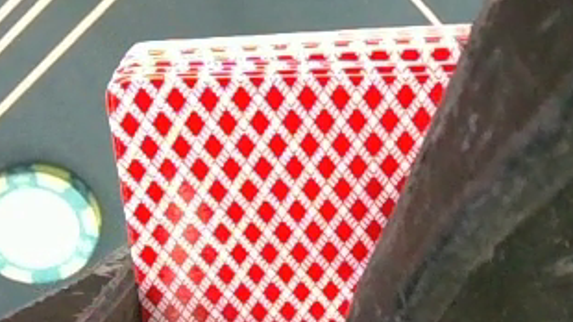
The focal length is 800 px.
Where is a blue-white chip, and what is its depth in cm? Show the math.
Position in the image: (32, 211)
Opposite edges: (35, 163), (35, 284)
Apparent span = 284 − 163 = 121 px
Actual span ≈ 4.2 cm
Distance from the camera = focal length × actual span ÷ apparent span = 800 × 4.2 ÷ 121 = 27.8 cm
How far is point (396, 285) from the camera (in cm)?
6.7
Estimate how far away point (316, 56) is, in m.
0.100
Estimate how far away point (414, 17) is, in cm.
26.0
